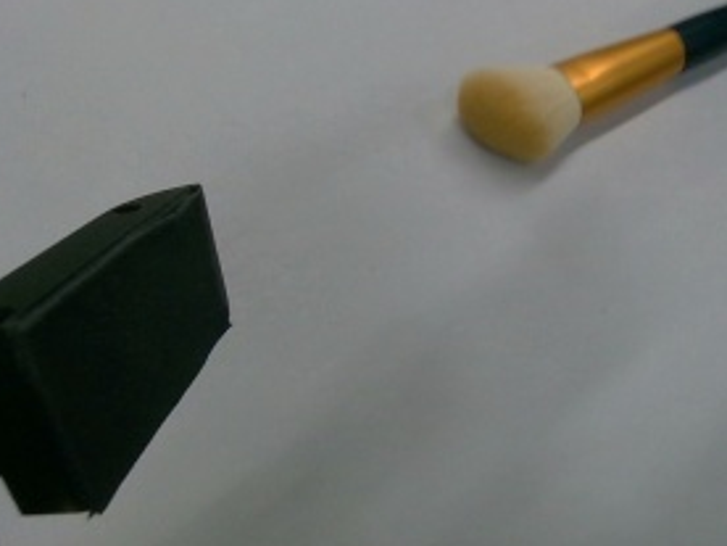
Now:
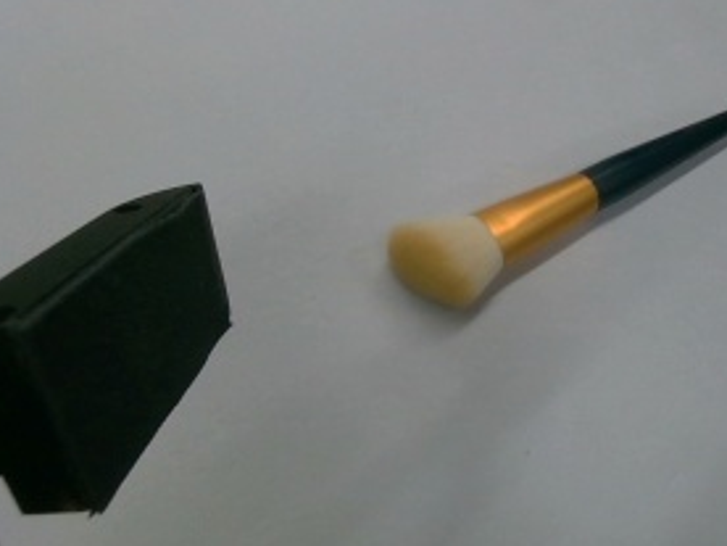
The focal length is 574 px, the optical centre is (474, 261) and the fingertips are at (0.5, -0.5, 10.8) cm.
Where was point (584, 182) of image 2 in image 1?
[672, 37]
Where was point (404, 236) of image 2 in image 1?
[478, 79]
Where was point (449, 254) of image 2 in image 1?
[526, 99]
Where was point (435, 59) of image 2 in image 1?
out of view
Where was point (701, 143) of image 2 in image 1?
out of view
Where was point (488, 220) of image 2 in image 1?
[568, 72]
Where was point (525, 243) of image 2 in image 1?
[604, 99]
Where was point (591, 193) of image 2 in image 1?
[677, 50]
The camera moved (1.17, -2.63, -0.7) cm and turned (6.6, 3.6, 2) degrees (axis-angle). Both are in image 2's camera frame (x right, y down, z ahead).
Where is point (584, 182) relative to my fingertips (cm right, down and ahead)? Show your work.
Match in image 1: (672, 37)
Lens distortion: small
Without the rotation = (672, 37) rotated by (-6.6, -3.6, -2) degrees = (620, 108)
Shift in y = 108 - 182 = -74 px
Pixels from centre = 108 - 261 = -153 px
Depth = (focal length * move down - pixels from centre * move ahead) / shift = (574 * (-2.63) - (-153) * (-0.7)) / (-74) = (-1509.62 - 107.1) / (-74) = -1616.72 / (-74) = 21.8 cm
Right of the camera = (x - centre x) * depth / focal length = (584 - 474) * 21.8 / 574 = 4.2 cm
Down from the camera = (y - centre y) * depth / focal length = (182 - 261) * 21.8 / 574 = -3.0 cm
From the fingertips = (right, down, depth) - fingertips = (4.2, -3.0, 21.8) - (0.5, -0.5, 10.8) = (3.7, -2.5, 11.0) cm
Between the fingers? no
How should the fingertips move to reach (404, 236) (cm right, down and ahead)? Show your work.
Match in image 1: (478, 79)
Lens distortion: small
Without the rotation = (478, 79) rotated by (-6.6, -3.6, -2) degrees = (437, 150)
Shift in y = 150 - 236 = -86 px
Pixels from centre = 150 - 261 = -111 px
Depth = (focal length * move down - pixels from centre * move ahead) / shift = (574 * (-2.63) - (-111) * (-0.7)) / (-86) = (-1509.62 - 77.7) / (-86) = -1587.32 / (-86) = 18.5 cm
Right of the camera = (x - centre x) * depth / focal length = (404 - 474) * 18.5 / 574 = -2.3 cm
Down from the camera = (y - centre y) * depth / focal length = (236 - 261) * 18.5 / 574 = -0.8 cm
From the fingertips = (right, down, depth) - fingertips = (-2.3, -0.8, 18.5) - (0.5, -0.5, 10.8) = (-2.8, -0.3, 7.7) cm
Between the fingers? no
